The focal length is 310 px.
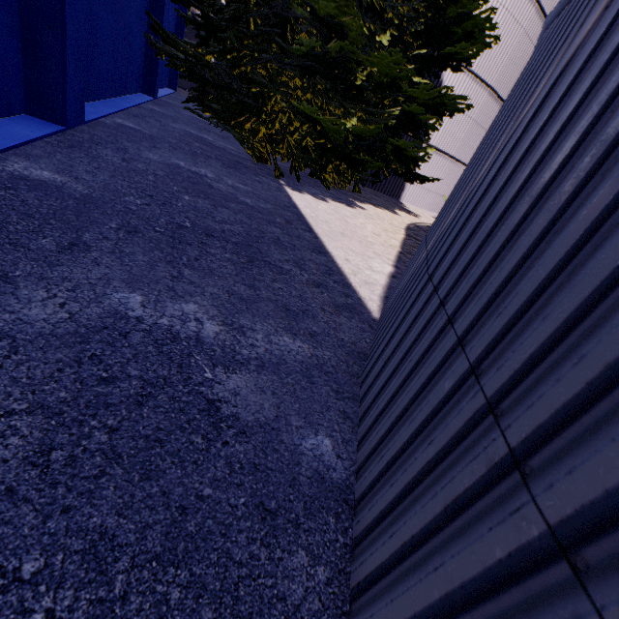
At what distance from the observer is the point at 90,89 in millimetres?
7035

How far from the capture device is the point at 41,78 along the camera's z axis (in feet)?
14.7

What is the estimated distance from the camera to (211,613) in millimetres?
1058

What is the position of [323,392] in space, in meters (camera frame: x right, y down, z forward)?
(0.10, 0.58, 2.16)

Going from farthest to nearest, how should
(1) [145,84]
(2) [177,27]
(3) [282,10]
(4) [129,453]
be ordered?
(2) [177,27] → (1) [145,84] → (3) [282,10] → (4) [129,453]

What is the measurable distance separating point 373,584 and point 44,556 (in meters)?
1.13

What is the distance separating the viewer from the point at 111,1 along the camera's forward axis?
7.37 meters

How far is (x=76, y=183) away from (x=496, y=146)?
4.08 meters

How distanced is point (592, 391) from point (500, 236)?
82cm

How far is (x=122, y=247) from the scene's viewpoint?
2.73 meters

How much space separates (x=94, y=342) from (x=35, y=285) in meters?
0.65

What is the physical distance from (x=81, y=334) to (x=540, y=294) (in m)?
2.21

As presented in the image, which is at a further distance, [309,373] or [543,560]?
[309,373]

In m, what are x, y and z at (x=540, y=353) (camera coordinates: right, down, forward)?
(0.62, 0.12, 0.84)

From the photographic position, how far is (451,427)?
1075mm

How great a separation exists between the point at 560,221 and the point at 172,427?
5.93ft

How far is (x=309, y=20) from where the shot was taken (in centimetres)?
642

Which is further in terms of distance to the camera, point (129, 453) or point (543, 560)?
point (129, 453)

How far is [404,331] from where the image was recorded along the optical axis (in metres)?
1.93

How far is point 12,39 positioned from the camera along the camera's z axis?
4.04 metres

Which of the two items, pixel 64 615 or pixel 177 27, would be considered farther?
pixel 177 27

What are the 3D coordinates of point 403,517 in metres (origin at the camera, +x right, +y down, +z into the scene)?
(0.34, 0.75, 1.12)

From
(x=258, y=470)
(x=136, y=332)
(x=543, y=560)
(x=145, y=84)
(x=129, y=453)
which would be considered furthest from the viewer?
(x=145, y=84)
